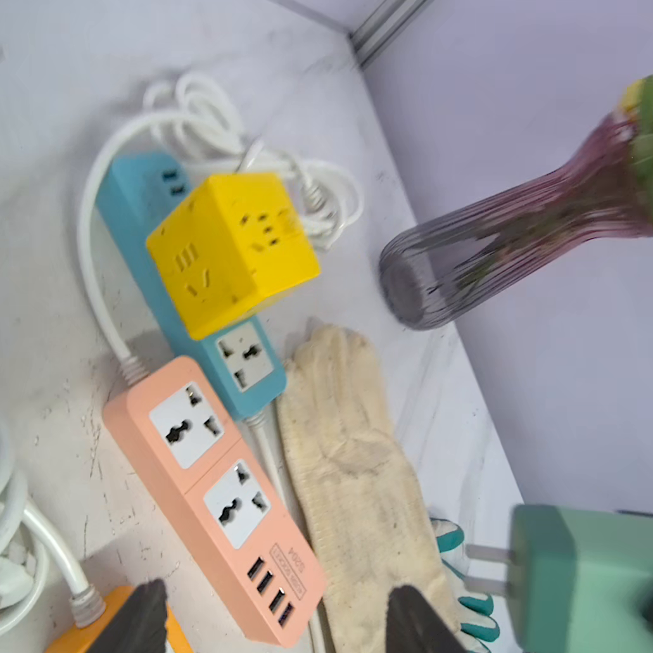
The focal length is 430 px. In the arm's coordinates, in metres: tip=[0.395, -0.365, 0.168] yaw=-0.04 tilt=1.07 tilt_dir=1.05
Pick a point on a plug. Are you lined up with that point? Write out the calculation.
Plug: at (593, 584)
Spot straight below the gripper: (86, 590)
Gap right in the picture ≈ 0.094 m
Gap up in the picture ≈ 0.004 m
Picture right, in the arm's axes = (cos(yaw), sin(yaw)) = (cos(-0.04), sin(-0.04)) = (0.999, -0.040)
Picture up, in the arm's axes = (-sin(yaw), cos(yaw)) = (0.040, 0.999)
Move = gap right * picture right + gap up * picture up = 0.094 * (0.999, -0.040) + 0.004 * (0.040, 0.999) = (0.094, 0.000) m
New position = tip + move = (0.395, -0.365) + (0.094, 0.000) = (0.489, -0.365) m
Length of the move = sqrt(0.094^2 + 0.000^2) = 0.094 m
Lined up (within 0.02 m)? 0.094 >= 0.02, so no
